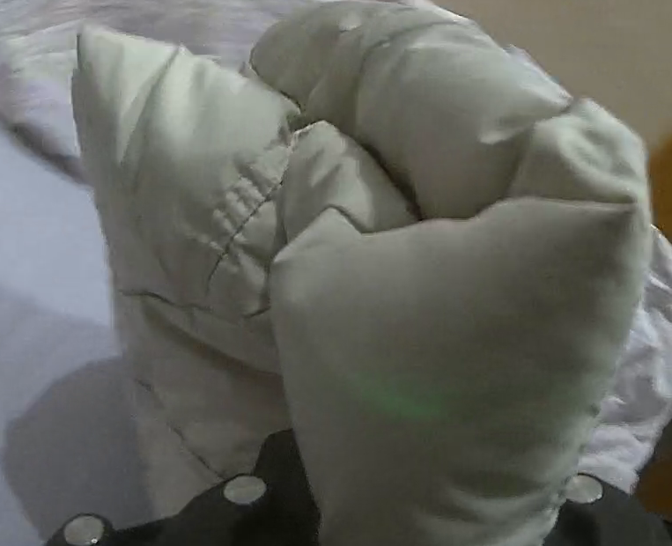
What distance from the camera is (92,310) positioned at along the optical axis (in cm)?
34.2

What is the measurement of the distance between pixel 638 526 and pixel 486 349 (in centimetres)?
3.9

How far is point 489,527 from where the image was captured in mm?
62

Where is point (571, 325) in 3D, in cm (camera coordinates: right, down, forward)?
(2.6, 0.6, 5.6)

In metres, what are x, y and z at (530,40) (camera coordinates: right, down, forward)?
(0.227, -0.281, 0.576)

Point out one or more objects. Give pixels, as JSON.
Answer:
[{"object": "bunched jacket", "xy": [419, 246]}]

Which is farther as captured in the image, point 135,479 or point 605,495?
point 135,479

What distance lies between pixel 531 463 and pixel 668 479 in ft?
6.31

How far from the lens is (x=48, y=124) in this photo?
0.38 m

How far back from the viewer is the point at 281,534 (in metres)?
0.07

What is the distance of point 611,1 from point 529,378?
67.6cm

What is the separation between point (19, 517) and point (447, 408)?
0.25m

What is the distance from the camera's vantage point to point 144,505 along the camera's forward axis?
0.27 metres

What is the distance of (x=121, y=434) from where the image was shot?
11.62 inches

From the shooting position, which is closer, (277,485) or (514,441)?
(514,441)

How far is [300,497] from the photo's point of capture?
8.0cm

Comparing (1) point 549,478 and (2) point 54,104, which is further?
(2) point 54,104

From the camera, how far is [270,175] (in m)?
0.10
